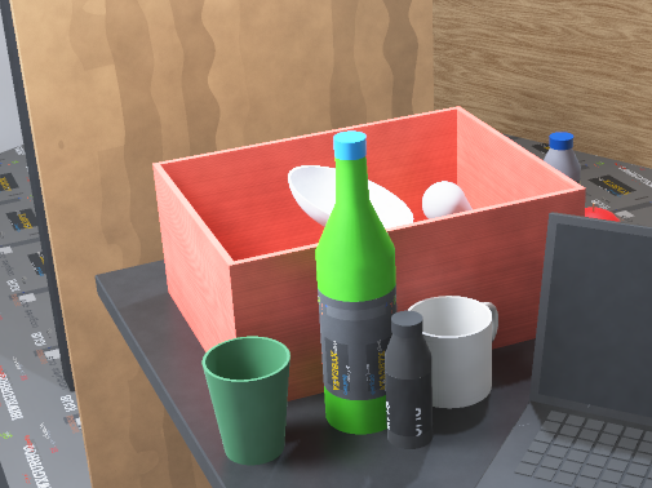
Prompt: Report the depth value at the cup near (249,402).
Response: 1.17 meters

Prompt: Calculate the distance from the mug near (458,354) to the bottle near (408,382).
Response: 0.09 meters

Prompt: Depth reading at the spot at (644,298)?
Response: 1.20 meters

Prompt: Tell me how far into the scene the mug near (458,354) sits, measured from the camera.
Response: 1.26 meters

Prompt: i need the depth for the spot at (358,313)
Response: 1.19 meters

